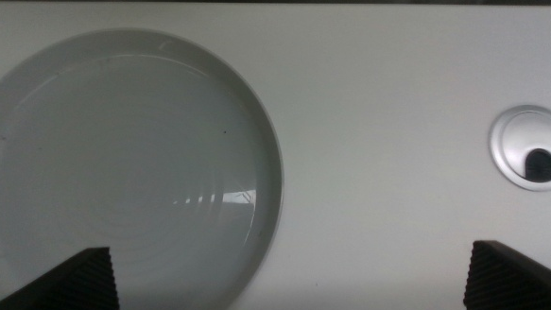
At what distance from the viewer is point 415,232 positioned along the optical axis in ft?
0.831

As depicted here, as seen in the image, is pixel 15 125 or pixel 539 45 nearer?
pixel 15 125

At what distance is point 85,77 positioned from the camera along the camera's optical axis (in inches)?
10.62

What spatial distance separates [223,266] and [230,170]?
57 millimetres

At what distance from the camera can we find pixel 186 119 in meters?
0.266

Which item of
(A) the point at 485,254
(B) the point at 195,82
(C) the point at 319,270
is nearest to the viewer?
(A) the point at 485,254

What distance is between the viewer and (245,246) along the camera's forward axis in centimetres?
24.8

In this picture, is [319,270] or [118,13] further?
[118,13]

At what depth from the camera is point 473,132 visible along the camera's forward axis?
26.9 centimetres

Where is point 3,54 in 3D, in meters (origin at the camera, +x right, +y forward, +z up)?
(-0.174, 0.277, 0.064)

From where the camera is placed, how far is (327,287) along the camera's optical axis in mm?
245

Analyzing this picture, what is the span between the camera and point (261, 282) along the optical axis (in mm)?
244

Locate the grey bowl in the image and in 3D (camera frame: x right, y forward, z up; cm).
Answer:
(117, 170), at (-9.5, 25.8, -0.9)

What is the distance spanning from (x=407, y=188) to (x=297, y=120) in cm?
7.9

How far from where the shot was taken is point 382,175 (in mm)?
261

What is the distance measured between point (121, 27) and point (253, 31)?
0.271 ft

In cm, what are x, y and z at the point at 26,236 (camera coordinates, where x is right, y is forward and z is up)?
(-14.4, 24.9, -4.7)

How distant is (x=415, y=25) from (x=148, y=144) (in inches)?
7.44
